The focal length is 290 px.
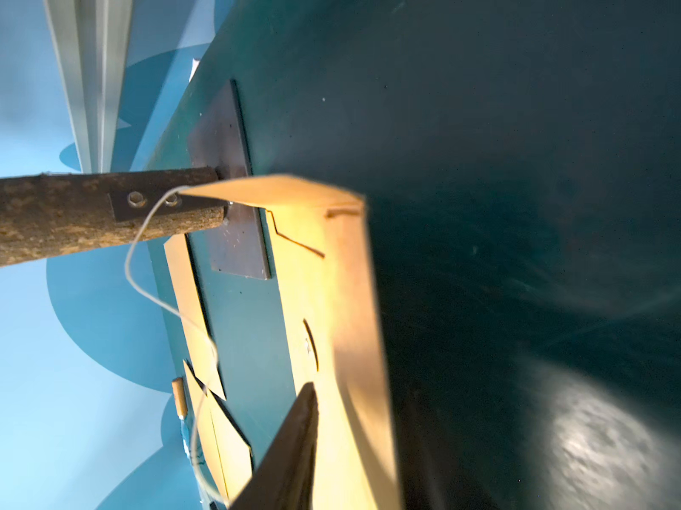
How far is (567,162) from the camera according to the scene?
0.07 meters

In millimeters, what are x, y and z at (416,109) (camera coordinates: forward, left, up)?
(103, -29, 51)

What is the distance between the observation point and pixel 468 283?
101 millimetres

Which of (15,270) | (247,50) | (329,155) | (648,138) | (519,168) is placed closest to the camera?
(648,138)

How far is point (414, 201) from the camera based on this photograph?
11.2cm

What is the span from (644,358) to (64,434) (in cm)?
106.6

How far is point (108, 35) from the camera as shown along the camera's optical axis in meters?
0.15

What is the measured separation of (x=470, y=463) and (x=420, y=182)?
0.11 m

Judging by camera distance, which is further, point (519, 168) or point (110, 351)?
point (110, 351)

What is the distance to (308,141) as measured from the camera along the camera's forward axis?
15.8cm

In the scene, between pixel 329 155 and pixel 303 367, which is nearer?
pixel 329 155

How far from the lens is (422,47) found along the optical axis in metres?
0.10

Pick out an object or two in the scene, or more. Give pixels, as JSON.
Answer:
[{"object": "white string", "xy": [128, 263]}]

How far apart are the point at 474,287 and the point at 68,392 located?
99.8 cm

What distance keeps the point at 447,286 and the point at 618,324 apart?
1.89 inches

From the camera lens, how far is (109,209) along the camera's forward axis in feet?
0.64

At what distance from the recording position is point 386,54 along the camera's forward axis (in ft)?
0.35

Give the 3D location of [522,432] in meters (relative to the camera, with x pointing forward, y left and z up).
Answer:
(0.098, -0.062, -0.056)
